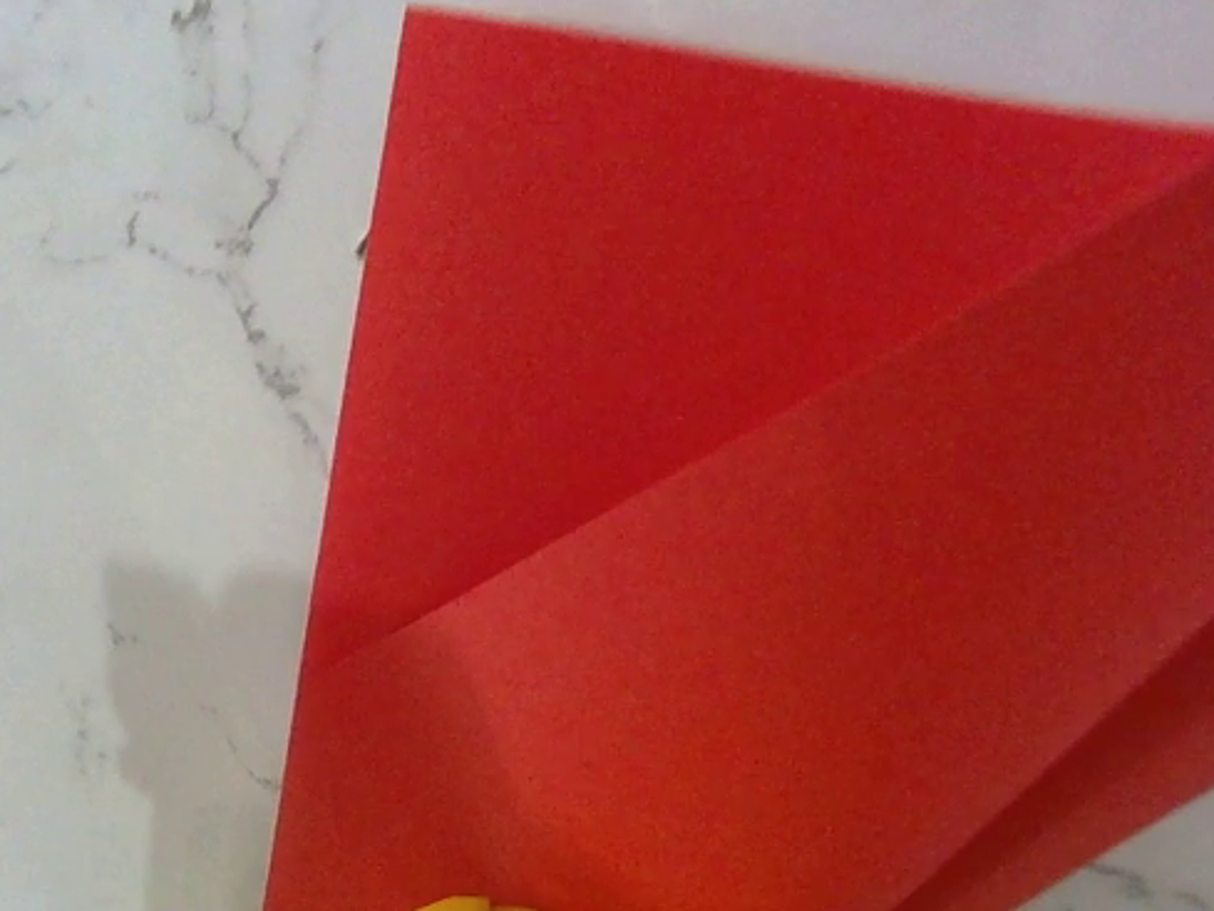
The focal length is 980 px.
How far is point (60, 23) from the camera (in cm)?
11.9
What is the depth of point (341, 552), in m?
0.099
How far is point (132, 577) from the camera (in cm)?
12.6
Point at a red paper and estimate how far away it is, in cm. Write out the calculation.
Position in the image: (716, 711)
Endpoints: (333, 486), (1210, 617)
Apparent size = sqrt((1210 - 333)^2 + (617 - 486)^2) = 887 px
Physical size ≈ 7.1 cm
Distance from the camera = focal length * physical size / apparent size = 980 * 7.1 / 887 = 7.8 cm
